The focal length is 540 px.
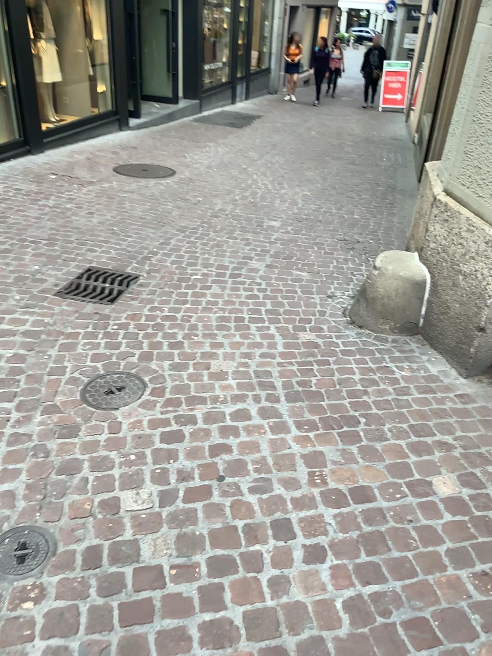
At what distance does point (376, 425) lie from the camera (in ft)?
7.64

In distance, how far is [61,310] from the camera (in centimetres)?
324

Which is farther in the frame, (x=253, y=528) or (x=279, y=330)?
(x=279, y=330)

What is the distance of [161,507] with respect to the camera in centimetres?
189

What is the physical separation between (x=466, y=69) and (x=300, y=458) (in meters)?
2.05

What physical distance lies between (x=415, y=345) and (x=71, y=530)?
1953 millimetres

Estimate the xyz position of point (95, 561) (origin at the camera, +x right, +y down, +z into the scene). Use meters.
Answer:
(-0.47, 0.75, 1.69)

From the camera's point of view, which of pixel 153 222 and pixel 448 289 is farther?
pixel 153 222

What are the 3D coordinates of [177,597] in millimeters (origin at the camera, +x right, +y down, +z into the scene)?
(-199, 805, 1587)

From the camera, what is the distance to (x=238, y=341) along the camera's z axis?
296cm

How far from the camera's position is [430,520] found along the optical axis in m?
1.87

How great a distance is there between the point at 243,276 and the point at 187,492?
205 cm

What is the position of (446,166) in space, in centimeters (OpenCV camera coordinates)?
(103, -79, 280)

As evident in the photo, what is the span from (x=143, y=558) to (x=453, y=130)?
7.96 ft

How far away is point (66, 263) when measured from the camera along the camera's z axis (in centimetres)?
384

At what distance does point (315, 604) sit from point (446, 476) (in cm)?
76

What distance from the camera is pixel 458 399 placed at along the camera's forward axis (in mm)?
2500

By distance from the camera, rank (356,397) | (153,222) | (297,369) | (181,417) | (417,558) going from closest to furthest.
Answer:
(417,558) < (181,417) < (356,397) < (297,369) < (153,222)

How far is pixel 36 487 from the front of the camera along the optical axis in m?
1.96

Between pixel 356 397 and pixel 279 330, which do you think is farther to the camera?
pixel 279 330

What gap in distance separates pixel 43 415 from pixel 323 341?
147 cm

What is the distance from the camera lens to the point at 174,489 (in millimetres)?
1972

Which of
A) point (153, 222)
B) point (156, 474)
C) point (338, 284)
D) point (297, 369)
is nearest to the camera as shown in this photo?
point (156, 474)
